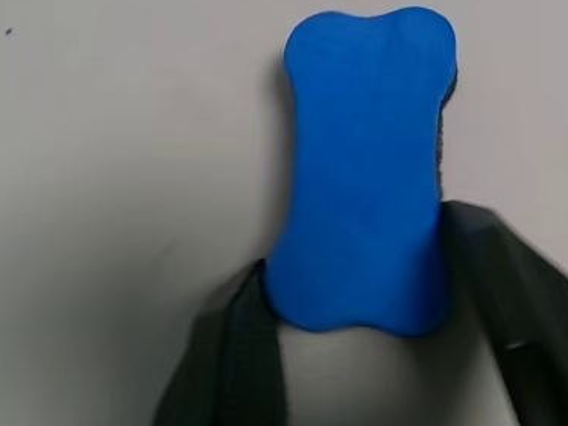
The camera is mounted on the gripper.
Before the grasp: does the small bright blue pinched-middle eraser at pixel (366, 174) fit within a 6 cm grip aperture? Yes
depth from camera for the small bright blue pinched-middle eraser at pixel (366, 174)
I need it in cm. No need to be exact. 13 cm
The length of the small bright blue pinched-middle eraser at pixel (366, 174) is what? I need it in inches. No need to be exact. 3 in
